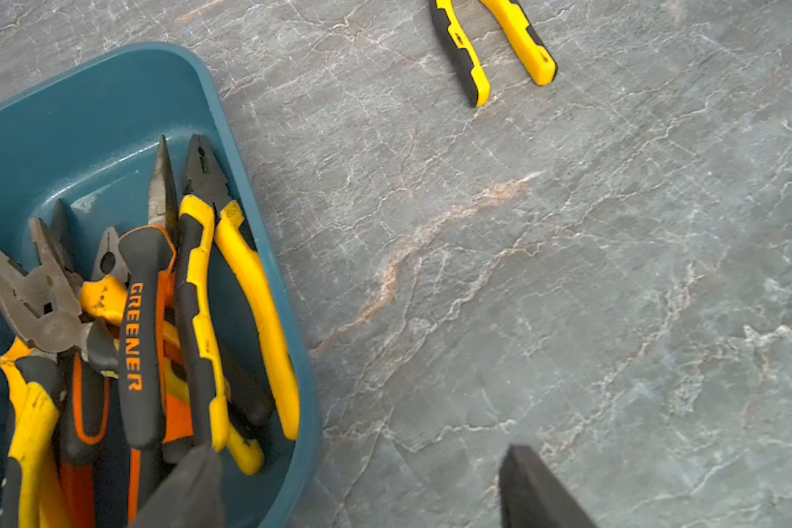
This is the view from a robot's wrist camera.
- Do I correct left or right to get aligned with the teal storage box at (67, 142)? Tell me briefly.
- Easy: left.
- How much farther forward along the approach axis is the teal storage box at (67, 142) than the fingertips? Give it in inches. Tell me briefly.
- Something like 8.5 inches.
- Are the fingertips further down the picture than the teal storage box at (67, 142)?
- Yes.
